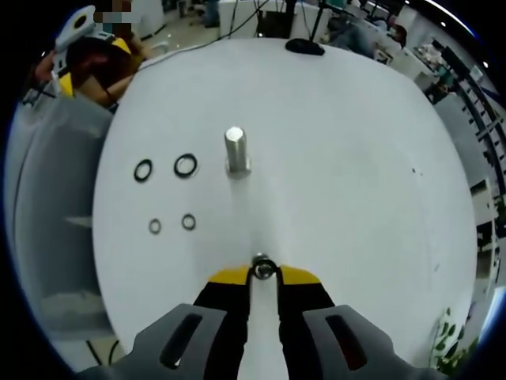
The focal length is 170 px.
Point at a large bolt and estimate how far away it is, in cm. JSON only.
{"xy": [235, 150], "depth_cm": 15.2}
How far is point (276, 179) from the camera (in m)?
0.200
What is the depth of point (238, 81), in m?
0.255
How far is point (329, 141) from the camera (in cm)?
22.4
